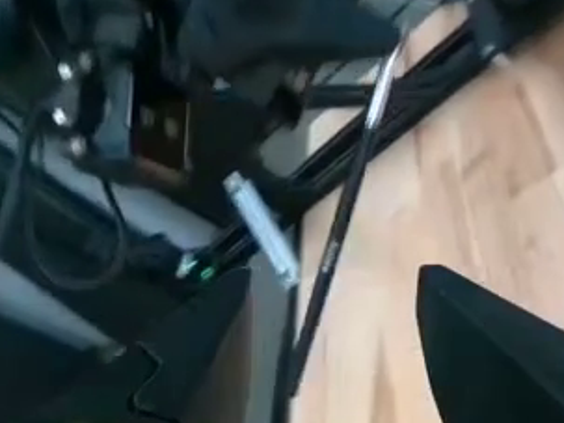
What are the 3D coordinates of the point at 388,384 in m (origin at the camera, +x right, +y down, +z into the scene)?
(0.086, 0.140, 0.496)

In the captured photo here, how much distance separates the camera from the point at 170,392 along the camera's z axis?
64 millimetres

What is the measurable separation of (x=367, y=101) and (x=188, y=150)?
0.41 meters

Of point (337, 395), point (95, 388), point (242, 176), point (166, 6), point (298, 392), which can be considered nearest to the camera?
point (95, 388)

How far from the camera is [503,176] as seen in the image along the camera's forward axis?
0.51 m

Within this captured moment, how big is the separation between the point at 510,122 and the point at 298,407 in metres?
0.33

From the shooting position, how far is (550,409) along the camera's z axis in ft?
0.21

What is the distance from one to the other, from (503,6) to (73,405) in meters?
0.60

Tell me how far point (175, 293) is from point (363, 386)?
448 millimetres

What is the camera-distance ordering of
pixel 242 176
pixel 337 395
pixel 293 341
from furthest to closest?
pixel 242 176, pixel 293 341, pixel 337 395

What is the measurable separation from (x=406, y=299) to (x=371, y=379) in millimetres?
74

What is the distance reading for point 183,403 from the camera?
0.06m

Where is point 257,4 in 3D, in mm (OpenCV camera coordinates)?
(-9, -80, 230)

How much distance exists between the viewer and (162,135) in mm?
253

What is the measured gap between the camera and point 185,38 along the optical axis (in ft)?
0.77

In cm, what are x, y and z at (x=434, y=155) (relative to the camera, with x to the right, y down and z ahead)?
(15.4, -5.7, 60.5)

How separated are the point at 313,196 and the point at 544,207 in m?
0.34

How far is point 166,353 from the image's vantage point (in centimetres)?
7.2

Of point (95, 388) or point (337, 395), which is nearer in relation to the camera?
point (95, 388)

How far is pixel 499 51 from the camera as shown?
1.860ft

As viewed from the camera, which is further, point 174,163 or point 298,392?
point 298,392

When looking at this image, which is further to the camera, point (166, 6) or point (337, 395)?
point (337, 395)

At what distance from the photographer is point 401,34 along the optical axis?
221 mm
